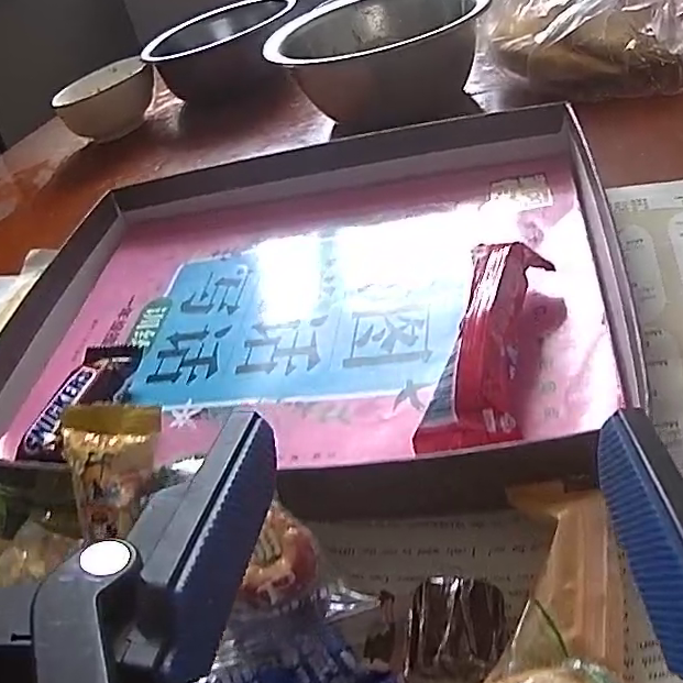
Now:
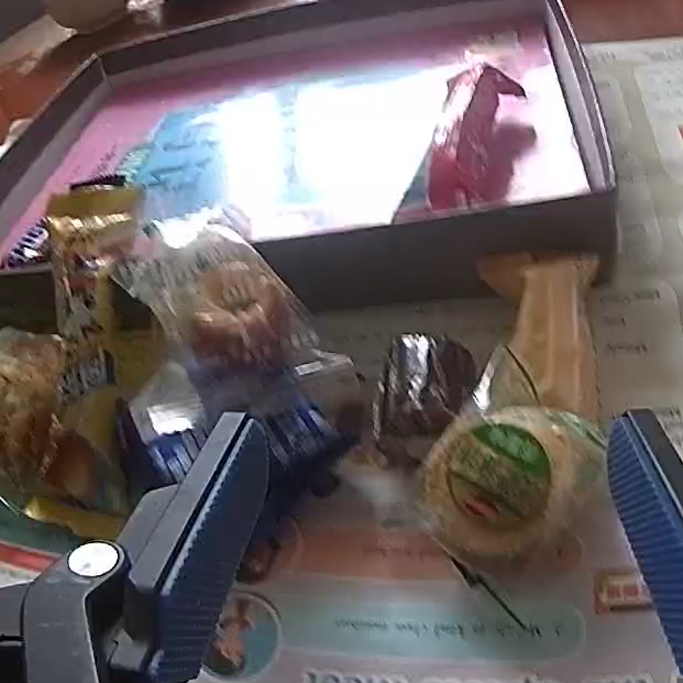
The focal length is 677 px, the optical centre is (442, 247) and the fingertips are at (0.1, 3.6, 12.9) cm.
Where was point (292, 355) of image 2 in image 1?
[320, 606]
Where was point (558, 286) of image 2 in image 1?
[588, 526]
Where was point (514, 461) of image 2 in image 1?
out of view
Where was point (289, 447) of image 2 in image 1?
out of view
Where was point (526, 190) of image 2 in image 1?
[556, 389]
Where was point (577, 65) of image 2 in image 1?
[610, 239]
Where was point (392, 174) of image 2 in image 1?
[416, 355]
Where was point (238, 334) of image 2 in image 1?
[265, 591]
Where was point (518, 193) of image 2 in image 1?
[547, 398]
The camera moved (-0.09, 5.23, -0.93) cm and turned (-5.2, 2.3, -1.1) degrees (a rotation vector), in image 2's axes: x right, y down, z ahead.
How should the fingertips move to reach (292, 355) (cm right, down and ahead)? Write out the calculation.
Same point in image 1: (320, 606)
Lens distortion: too large to triangulate
Depth by eye ≈ 18.2 cm
Right of the camera ≈ -4.2 cm
Down from the camera ≈ 3.0 cm
From the fingertips = (right, down, depth) - fingertips = (-4.2, 3.0, 18.2) - (0.1, 3.6, 12.9) = (-4.3, -0.6, 5.3) cm
Between the fingers? no
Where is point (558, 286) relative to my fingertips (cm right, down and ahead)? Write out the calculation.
Same point in image 1: (588, 526)
Lens distortion: too large to triangulate
Depth by eye ≈ 19.4 cm
Right of the camera = (x - centre x) · depth / focal length = (558 - 442) · 19.4 / 677 = 3.3 cm
Down from the camera = (y - centre y) · depth / focal length = (286 - 247) · 19.4 / 677 = 1.1 cm
From the fingertips = (right, down, depth) - fingertips = (3.3, 1.1, 19.4) - (0.1, 3.6, 12.9) = (3.2, -2.5, 6.5) cm
Between the fingers? no
